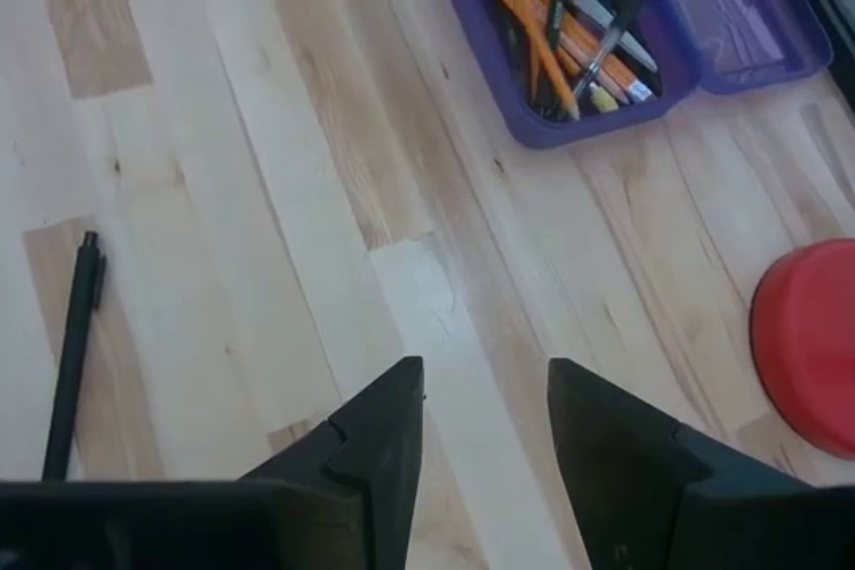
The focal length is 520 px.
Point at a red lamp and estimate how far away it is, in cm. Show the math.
Position in the image: (846, 349)
Edges: (846, 239), (846, 458)
Size in the image = 458 − 239 = 219 px
True size ≈ 14.3 cm
Distance from the camera = focal length × true size ÷ size in the image = 520 × 14.3 ÷ 219 = 34.0 cm
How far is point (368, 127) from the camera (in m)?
0.332
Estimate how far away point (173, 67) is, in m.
0.320
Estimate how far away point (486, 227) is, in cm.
32.9
